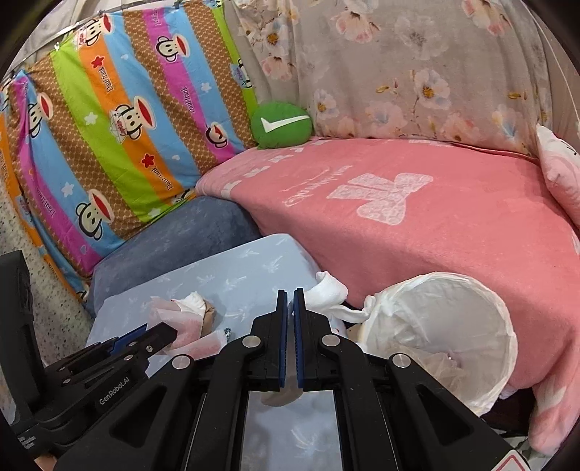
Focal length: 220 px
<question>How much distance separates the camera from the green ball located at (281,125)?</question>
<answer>1.130 m</answer>
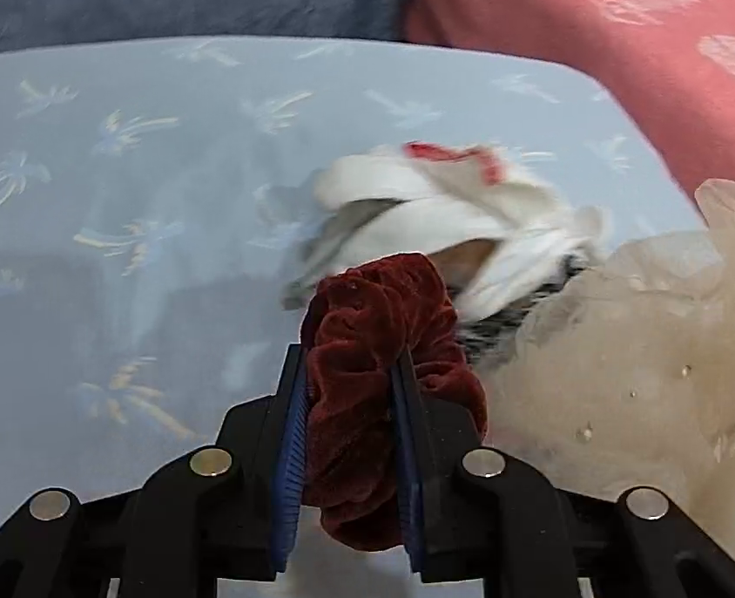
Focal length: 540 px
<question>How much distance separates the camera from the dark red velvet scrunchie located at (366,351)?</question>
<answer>0.134 m</answer>
